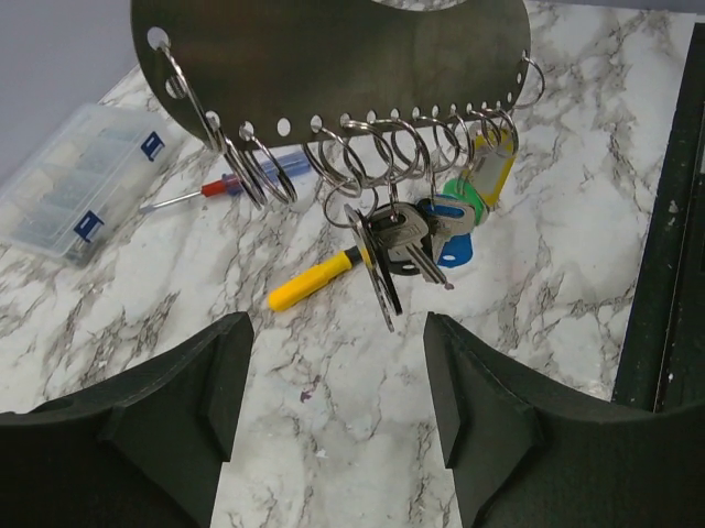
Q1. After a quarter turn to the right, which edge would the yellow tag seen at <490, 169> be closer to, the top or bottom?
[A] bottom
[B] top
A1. [A]

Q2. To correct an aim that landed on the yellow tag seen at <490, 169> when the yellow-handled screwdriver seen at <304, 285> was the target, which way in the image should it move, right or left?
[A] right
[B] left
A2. [B]

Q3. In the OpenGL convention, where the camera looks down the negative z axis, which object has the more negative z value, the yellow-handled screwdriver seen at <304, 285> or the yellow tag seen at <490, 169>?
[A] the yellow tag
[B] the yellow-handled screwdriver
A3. [B]

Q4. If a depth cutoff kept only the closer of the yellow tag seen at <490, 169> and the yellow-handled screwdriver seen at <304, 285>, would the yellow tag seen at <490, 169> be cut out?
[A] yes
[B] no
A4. [B]

